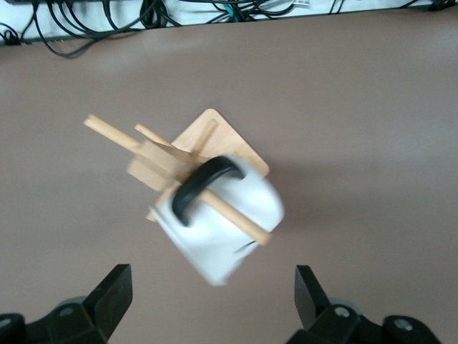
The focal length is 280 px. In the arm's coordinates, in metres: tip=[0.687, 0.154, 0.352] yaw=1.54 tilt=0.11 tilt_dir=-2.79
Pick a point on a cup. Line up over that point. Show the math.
Cup: pixel (222, 226)
Where the gripper would land: (223, 249)
Error right in the picture ~ 0.000 m
Error up in the picture ~ 0.021 m
Picture right, in the arm's axes = (cos(yaw), sin(yaw)) = (cos(1.54), sin(1.54)) = (0.031, 1.000)
Picture up, in the arm's axes = (-sin(yaw), cos(yaw)) = (-1.000, 0.031)
Move = error right * picture right + error up * picture up = 0.000 * (0.031, 1.000) + 0.021 * (-1.000, 0.031) = (-0.021, 0.001) m
Target = tip + move = (0.687, 0.154) + (-0.021, 0.001) = (0.666, 0.155) m
Distance to move = sqrt((-0.021)**2 + 0.001**2) = 0.021 m
Lined up before moving (within 0.02 m)? 0.021 >= 0.02, so no
